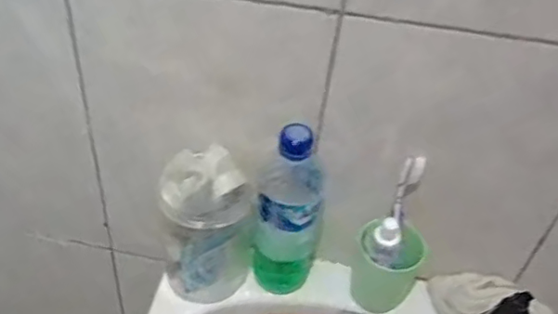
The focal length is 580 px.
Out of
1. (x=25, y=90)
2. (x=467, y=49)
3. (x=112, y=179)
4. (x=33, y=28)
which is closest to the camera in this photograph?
(x=467, y=49)

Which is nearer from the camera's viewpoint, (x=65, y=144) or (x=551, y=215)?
(x=551, y=215)

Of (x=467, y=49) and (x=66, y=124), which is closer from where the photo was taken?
(x=467, y=49)

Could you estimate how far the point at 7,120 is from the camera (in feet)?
2.13

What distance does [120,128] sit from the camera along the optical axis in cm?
61.9

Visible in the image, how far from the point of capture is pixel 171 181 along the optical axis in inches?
22.80

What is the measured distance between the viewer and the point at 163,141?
2.003 ft

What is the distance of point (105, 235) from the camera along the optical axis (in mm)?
755

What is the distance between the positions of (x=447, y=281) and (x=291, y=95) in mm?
299

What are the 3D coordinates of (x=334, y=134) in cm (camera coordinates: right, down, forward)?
(5.7, -2.3, 61.1)

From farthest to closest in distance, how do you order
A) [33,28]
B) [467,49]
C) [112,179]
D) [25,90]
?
[112,179] > [25,90] > [33,28] > [467,49]

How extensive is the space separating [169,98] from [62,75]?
12.0 centimetres

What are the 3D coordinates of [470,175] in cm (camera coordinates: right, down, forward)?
(19.0, 1.9, 59.4)

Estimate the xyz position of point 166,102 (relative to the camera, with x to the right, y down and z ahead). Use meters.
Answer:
(-0.114, -0.055, 0.577)

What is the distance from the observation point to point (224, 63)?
540mm

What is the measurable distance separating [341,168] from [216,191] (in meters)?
0.15

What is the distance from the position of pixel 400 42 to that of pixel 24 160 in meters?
0.47

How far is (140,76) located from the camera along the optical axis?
22.20 inches

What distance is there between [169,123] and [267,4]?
0.17 meters

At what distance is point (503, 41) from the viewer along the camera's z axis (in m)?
0.48

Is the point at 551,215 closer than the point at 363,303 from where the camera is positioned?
Yes

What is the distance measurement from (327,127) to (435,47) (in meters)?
0.15

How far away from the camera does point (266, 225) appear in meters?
0.59
